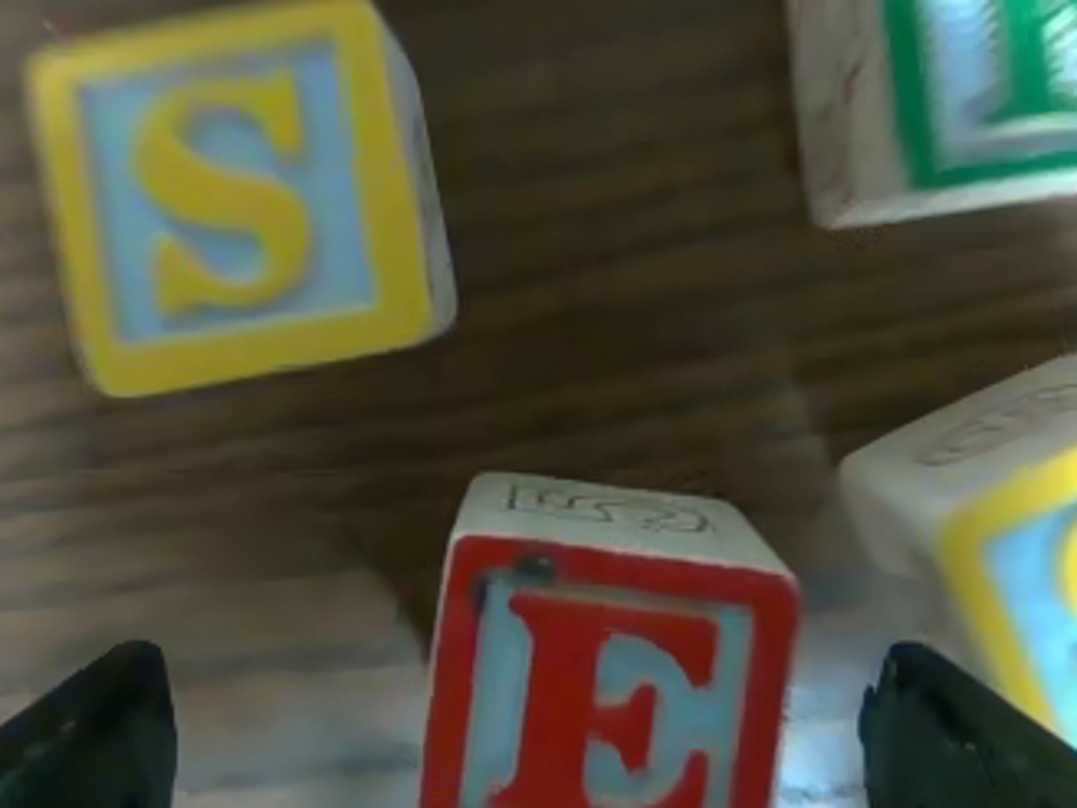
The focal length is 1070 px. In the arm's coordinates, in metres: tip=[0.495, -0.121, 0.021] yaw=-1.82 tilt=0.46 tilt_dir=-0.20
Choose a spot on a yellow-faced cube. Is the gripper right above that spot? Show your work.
Yellow-faced cube: at (228, 119)
Where the gripper would land: (499, 706)
Error right in the image ≈ -0.024 m
Error up in the image ≈ 0.052 m
Image right, in the arm's axes = (cos(yaw), sin(yaw)) = (cos(-1.82), sin(-1.82)) = (-0.247, -0.969)
Image up, in the arm's axes = (-sin(yaw), cos(yaw)) = (0.969, -0.247)
Move = error right · image right + error up · image up = -0.024 · (-0.247, -0.969) + 0.052 · (0.969, -0.247) = (0.056, 0.010) m
Target = tip + move = (0.495, -0.121) + (0.056, 0.010) = (0.551, -0.111) m
Distance to move = √(0.056² + 0.010²) = 0.057 m
Lined up (within 0.02 m)? 0.057 ≥ 0.02, so no
